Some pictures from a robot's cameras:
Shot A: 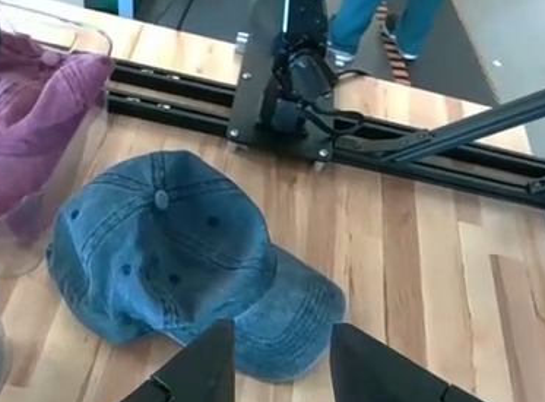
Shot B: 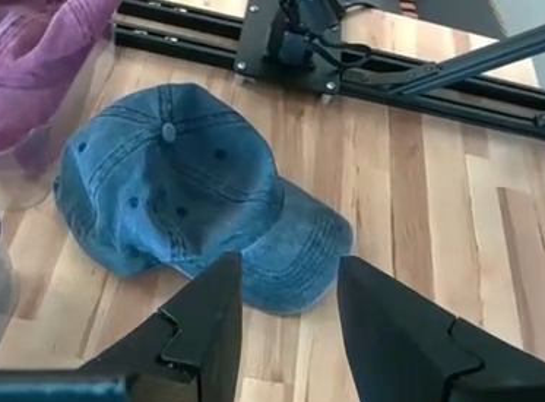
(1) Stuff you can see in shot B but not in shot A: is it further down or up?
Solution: down
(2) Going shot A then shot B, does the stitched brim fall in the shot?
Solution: no
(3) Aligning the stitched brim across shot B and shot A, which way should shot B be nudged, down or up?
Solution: down
